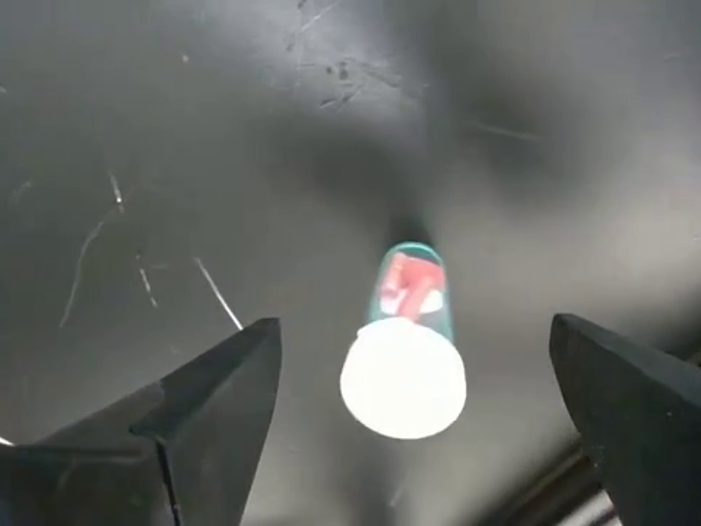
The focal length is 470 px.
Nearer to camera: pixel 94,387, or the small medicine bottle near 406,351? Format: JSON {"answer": "small medicine bottle near 406,351"}
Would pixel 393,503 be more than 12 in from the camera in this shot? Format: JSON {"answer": false}
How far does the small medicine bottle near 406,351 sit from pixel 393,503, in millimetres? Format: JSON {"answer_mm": 139}
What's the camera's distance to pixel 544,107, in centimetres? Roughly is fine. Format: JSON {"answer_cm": 13}
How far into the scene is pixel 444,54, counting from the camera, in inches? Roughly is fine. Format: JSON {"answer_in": 5}
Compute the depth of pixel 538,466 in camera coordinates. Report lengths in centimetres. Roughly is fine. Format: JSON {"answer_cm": 19}
